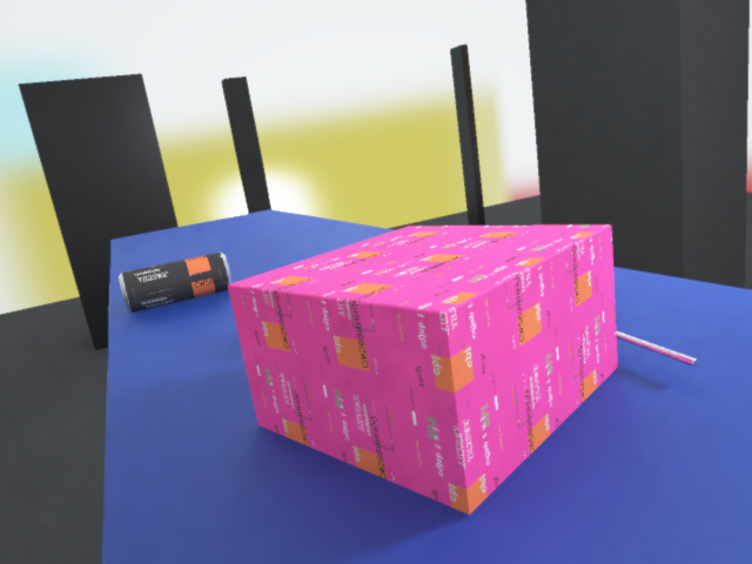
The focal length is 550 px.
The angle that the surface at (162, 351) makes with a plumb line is 90 degrees.
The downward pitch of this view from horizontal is 14 degrees.
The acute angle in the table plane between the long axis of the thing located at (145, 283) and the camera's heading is 68 degrees.
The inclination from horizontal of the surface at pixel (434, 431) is 90 degrees.
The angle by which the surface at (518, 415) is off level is 90 degrees.
